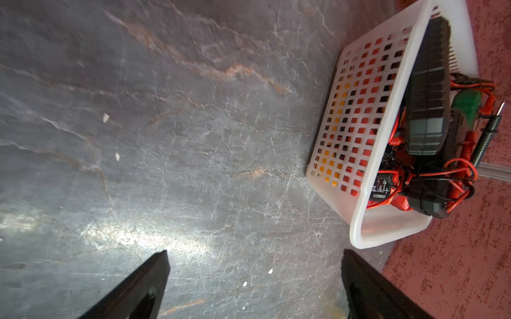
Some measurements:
<question>Distance from the end of the fingers to the basket @ [394, 109], please. Measure in centimetres.</question>
<answer>16.8 cm.</answer>
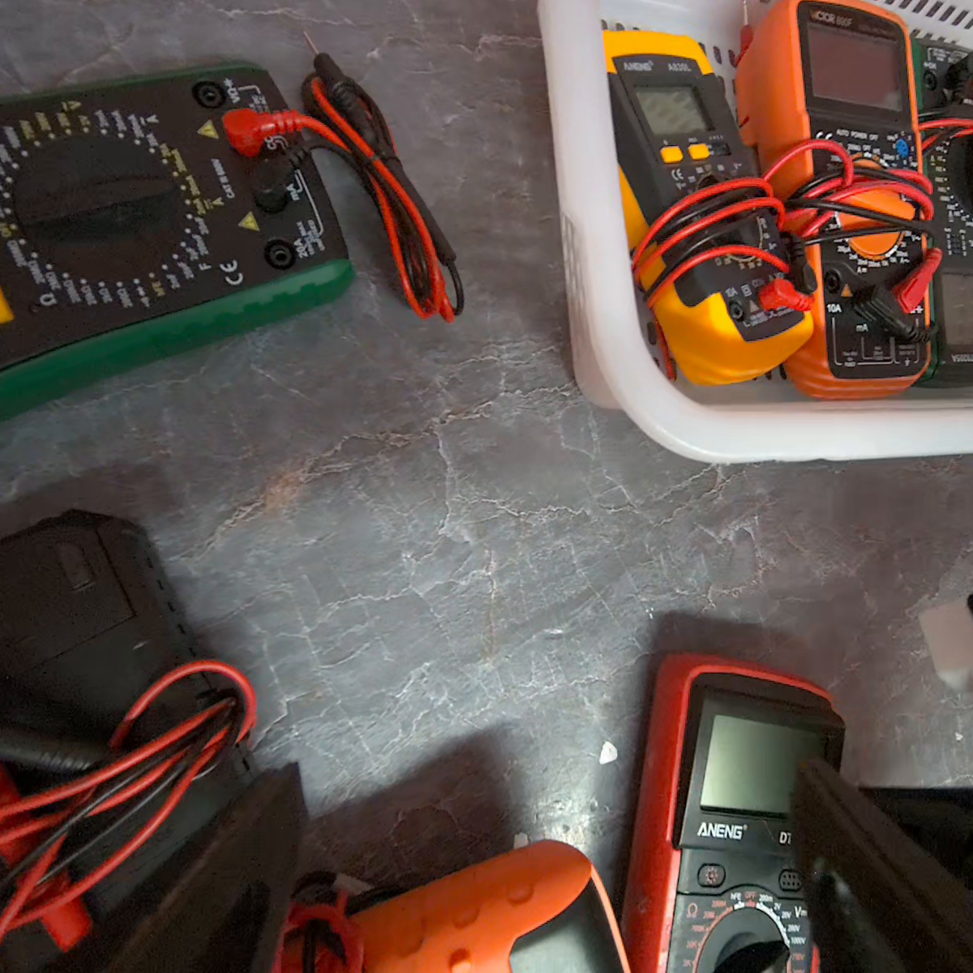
<question>Distance from the end of the fingers to the green multimeter @ [25, 246], please. Measure in centimetres.</question>
<answer>20.7 cm.</answer>
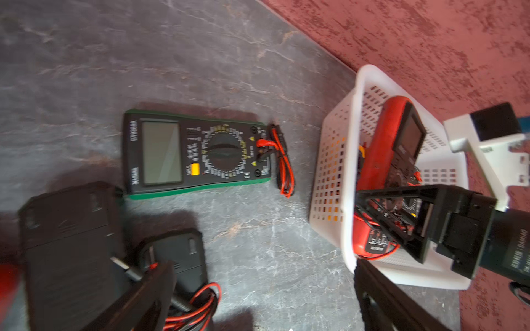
<question>Distance from the end of the fingers to the propped meter @ [384, 149], please. Measure in centimetres.</question>
<answer>20.3 cm.</answer>
